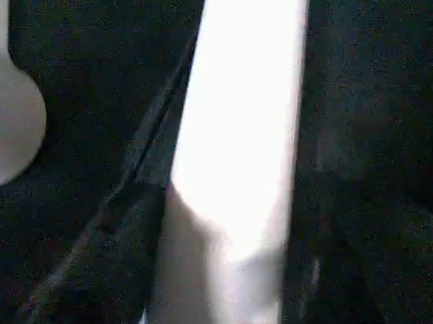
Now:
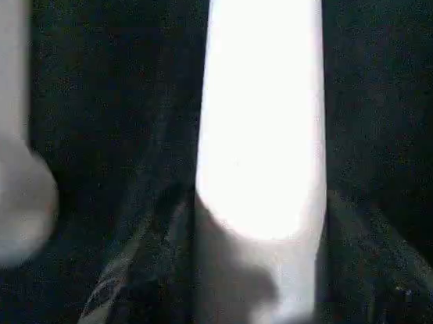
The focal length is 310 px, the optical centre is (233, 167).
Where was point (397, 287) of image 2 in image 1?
on the gripper
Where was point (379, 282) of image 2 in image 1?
on the gripper
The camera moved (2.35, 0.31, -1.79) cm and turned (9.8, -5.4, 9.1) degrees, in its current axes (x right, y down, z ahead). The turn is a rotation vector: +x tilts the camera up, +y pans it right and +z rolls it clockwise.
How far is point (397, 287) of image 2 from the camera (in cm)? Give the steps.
Match in image 1: it moves with the camera, so can't triangulate
Depth ≈ 5.9 cm
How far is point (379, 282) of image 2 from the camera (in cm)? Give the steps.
Match in image 1: it moves with the camera, so can't triangulate
Depth ≈ 6.3 cm
